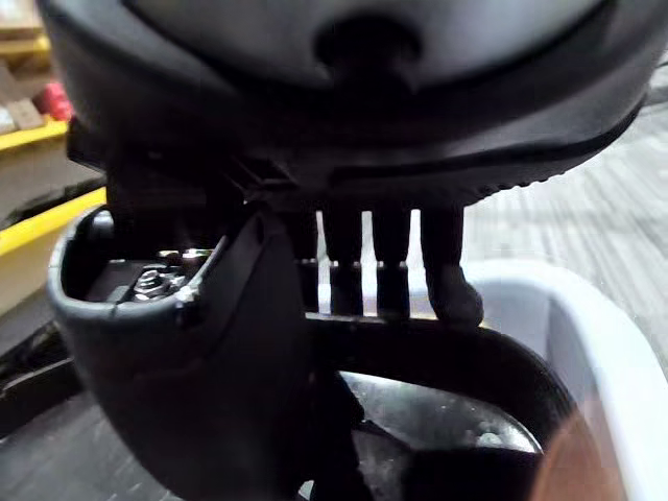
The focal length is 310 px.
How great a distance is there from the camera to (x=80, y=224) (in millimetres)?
62

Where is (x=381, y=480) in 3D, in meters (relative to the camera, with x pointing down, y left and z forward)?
(0.075, -0.014, 0.106)

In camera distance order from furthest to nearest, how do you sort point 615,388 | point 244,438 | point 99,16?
1. point 615,388
2. point 244,438
3. point 99,16

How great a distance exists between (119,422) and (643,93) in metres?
0.116

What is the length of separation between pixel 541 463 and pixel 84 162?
157 millimetres

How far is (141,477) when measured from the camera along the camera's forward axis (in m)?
0.138

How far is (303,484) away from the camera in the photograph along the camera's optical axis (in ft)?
0.283

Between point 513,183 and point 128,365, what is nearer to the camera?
point 128,365

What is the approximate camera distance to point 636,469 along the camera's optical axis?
8.6 cm

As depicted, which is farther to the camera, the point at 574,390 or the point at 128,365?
the point at 574,390

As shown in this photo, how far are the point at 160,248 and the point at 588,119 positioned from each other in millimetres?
85

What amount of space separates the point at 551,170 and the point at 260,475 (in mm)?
96

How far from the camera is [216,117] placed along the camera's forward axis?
0.052m

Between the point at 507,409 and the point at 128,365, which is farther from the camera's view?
the point at 507,409

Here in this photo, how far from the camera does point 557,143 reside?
2.50 inches

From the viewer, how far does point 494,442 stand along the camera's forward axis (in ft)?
0.377

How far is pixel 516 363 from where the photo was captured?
10.5cm

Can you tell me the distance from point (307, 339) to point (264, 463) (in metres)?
0.029

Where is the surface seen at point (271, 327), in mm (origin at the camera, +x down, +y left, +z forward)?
(16, 15, 69)

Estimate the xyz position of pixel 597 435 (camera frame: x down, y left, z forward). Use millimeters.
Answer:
(55, -78, 95)

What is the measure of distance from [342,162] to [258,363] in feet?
0.144

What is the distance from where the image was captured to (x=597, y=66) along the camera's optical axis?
4.9cm

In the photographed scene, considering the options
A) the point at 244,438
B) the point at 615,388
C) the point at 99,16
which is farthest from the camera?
the point at 615,388
